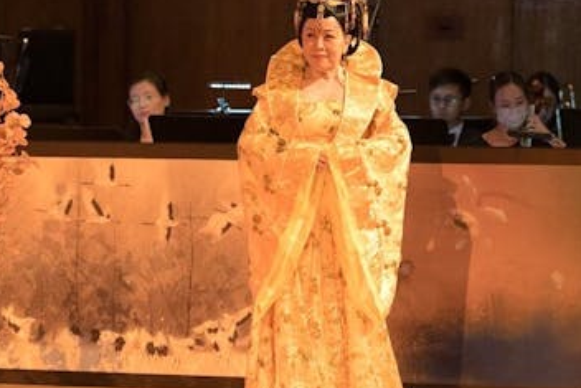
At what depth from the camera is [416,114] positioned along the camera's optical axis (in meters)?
19.6

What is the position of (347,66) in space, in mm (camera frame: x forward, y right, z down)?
(12544, 195, -435)

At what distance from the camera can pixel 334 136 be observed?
40.8 feet

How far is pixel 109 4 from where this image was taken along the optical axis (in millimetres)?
20705

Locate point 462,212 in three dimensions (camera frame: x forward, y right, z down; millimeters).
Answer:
(13958, 656, 69)

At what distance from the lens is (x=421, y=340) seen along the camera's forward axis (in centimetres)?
1404

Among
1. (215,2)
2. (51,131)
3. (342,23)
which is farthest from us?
(215,2)

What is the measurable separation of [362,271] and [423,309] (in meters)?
1.69

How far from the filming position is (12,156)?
12541 mm

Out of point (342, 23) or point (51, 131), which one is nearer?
point (342, 23)

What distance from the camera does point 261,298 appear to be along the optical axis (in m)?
12.4

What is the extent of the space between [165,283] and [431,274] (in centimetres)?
108

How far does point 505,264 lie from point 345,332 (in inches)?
61.9

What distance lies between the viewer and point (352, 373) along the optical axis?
1244cm

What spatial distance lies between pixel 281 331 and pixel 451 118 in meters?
4.15

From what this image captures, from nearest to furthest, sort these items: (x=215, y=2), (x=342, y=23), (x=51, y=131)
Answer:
(x=342, y=23) < (x=51, y=131) < (x=215, y=2)

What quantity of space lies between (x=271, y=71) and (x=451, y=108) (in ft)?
12.7

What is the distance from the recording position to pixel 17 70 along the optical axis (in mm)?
17329

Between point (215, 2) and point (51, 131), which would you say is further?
point (215, 2)

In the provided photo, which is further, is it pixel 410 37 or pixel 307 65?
pixel 410 37

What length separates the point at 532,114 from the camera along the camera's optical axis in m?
15.5

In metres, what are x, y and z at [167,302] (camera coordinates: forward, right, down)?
(14.33, -0.48, 0.43)

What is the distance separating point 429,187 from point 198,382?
122 centimetres
